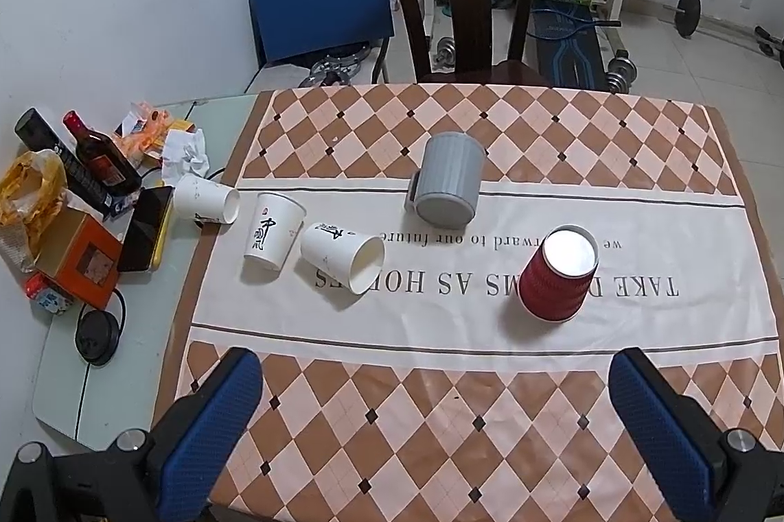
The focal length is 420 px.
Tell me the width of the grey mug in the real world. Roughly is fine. 8cm
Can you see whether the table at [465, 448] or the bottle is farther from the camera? the bottle
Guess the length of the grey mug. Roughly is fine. 12cm
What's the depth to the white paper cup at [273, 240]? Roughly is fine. 49cm
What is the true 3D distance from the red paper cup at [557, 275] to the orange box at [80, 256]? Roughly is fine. 62cm
